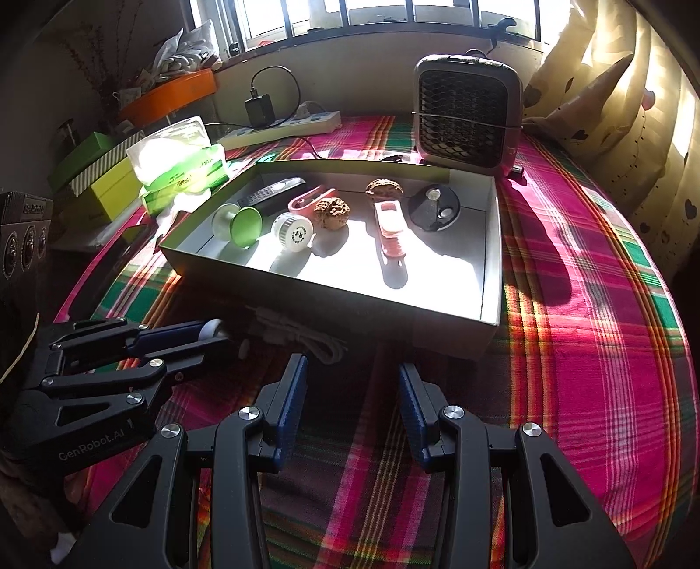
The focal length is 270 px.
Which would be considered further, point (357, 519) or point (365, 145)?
point (365, 145)

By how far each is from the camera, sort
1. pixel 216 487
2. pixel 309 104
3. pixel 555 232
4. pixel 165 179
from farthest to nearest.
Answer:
pixel 309 104 → pixel 165 179 → pixel 555 232 → pixel 216 487

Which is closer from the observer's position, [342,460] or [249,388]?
[342,460]

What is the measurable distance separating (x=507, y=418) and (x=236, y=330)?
16.4 cm

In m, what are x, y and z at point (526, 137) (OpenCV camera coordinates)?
(0.334, -0.291, 0.357)

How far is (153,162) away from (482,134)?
1.359 feet

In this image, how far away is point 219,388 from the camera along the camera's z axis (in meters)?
0.137

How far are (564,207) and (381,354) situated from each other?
0.252 metres

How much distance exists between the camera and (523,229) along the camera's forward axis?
0.615ft

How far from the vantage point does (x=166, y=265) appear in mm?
225

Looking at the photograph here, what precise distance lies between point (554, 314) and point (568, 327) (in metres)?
0.014

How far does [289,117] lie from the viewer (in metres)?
0.402

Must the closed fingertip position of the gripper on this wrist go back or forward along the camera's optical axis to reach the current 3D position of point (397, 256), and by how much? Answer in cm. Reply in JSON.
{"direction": "forward", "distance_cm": 5.2}

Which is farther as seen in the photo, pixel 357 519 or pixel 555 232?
pixel 555 232

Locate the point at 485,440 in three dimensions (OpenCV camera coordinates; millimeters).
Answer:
(40, 42, 61)

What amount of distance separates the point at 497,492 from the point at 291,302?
5.71 inches

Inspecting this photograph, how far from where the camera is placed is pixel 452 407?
0.078 m

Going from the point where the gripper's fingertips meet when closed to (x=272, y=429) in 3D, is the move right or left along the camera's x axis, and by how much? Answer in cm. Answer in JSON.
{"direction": "left", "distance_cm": 2.4}

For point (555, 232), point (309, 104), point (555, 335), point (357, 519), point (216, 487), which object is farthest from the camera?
point (309, 104)

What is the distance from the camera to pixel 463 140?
22.1 centimetres

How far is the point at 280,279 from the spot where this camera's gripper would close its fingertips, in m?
0.057

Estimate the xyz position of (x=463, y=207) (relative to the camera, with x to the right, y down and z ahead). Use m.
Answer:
(0.101, -0.074, 0.209)

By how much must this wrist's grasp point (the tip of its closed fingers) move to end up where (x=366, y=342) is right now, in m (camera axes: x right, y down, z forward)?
(0.010, -0.010, 0.016)

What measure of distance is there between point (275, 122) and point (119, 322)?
0.486 m

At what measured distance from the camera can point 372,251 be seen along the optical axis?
0.618 ft

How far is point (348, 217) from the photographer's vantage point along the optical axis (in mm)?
203

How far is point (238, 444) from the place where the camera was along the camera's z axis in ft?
0.203
